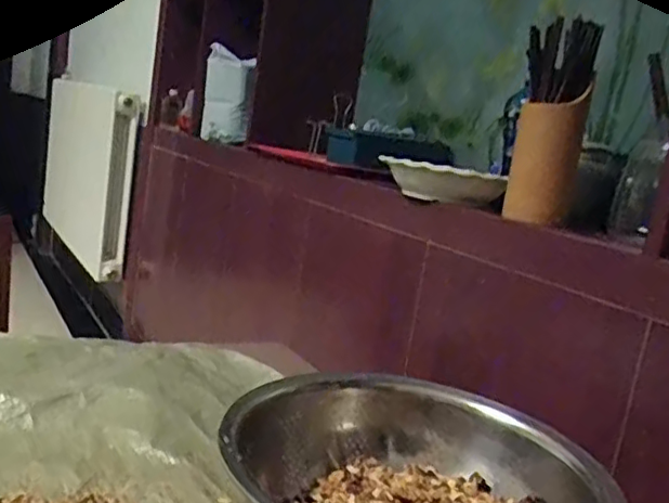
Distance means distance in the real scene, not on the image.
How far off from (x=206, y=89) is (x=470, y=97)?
92.1cm

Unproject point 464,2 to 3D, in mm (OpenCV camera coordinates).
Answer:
(264, -502, 1334)

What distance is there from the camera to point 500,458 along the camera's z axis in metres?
0.62

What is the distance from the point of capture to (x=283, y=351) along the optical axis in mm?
1034

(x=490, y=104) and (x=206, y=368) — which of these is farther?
(x=490, y=104)

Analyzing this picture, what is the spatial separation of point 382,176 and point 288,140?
0.59 m

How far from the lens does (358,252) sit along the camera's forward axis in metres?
1.25

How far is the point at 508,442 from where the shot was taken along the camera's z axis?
626mm

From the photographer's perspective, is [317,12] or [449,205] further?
[317,12]

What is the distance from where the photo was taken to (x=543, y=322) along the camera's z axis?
0.90 metres

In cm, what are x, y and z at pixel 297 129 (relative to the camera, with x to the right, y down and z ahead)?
(-9.5, -31.0, 167.8)

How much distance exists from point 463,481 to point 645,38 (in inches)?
31.64

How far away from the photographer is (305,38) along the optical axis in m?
1.58

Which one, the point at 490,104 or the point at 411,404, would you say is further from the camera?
the point at 490,104

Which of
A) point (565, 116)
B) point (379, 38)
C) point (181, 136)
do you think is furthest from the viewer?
point (181, 136)

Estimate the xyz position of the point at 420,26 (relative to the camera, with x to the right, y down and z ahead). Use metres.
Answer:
(0.207, -0.539, 1.584)

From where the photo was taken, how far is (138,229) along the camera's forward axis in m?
2.60

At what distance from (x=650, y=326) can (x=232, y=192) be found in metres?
1.29

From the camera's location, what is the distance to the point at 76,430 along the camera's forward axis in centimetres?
65.7

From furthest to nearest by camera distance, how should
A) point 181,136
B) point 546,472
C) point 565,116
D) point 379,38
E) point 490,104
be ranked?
1. point 181,136
2. point 379,38
3. point 490,104
4. point 565,116
5. point 546,472

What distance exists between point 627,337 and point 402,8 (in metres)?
1.15

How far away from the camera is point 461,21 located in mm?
1364

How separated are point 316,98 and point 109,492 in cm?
120.7
